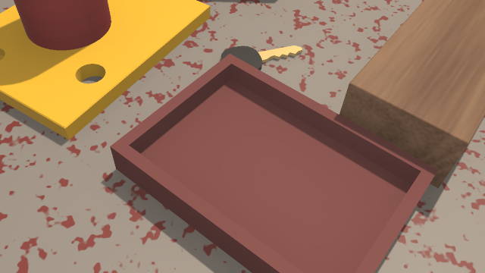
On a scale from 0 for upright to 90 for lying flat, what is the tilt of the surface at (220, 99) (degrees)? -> 90
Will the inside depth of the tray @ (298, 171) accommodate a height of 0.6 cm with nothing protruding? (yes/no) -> Yes
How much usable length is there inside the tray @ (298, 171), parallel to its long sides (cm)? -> 10.0
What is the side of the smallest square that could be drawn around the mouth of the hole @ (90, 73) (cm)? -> 1.4
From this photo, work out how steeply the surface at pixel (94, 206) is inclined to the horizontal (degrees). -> 0
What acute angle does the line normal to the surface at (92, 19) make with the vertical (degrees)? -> 90
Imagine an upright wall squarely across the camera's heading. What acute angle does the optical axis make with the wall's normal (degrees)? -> 50
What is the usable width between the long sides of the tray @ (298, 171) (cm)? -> 6.7
